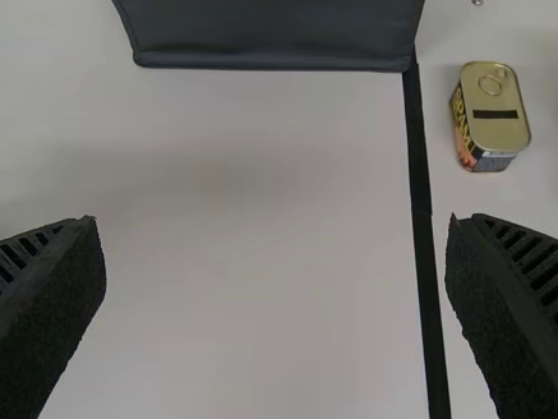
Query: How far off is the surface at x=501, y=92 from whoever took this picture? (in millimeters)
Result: 460
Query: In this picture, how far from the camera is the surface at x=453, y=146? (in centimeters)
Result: 49.2
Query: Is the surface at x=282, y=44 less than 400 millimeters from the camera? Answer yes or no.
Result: No
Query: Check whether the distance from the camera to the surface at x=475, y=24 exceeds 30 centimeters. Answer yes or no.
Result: Yes
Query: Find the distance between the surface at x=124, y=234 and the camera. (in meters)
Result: 0.470
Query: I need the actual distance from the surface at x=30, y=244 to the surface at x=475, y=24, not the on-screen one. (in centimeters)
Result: 57.2
